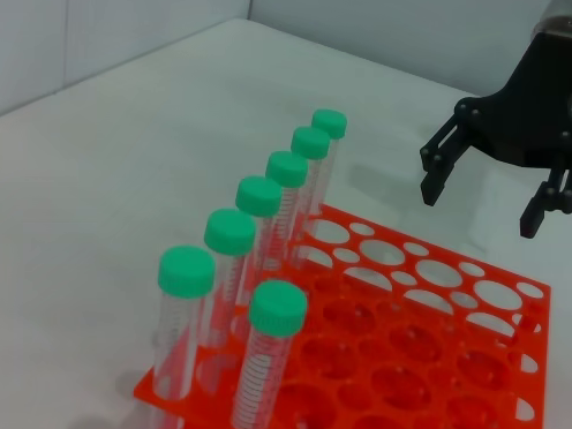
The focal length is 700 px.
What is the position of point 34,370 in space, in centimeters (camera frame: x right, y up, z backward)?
(-12.8, -8.0, -36.3)

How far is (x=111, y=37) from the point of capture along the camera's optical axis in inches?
27.35

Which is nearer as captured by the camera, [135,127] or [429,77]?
[135,127]

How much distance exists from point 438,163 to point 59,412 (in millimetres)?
286

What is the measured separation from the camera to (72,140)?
574mm

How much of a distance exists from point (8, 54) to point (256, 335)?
408 millimetres

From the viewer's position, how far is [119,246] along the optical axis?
46.7cm

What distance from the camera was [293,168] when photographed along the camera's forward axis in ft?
1.153

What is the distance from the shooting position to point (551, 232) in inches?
24.32

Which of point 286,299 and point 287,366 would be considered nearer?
point 286,299

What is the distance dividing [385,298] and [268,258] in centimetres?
7.0

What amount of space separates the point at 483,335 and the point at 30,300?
0.256 meters

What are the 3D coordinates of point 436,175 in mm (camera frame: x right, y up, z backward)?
(104, 27, -484)

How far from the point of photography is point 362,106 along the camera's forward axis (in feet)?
2.564

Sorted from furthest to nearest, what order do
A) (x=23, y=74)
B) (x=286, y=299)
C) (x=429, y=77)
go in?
1. (x=429, y=77)
2. (x=23, y=74)
3. (x=286, y=299)

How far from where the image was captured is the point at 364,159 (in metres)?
0.664

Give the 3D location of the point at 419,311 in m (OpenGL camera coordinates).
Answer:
(0.074, -0.054, -0.387)

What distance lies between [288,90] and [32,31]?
28.1cm

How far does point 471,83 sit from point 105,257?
62.1 cm

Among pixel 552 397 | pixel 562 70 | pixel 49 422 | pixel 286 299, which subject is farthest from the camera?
pixel 562 70

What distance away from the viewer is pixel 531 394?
13.41 inches

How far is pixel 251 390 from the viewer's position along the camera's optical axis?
0.908ft

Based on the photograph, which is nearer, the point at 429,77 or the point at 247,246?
the point at 247,246
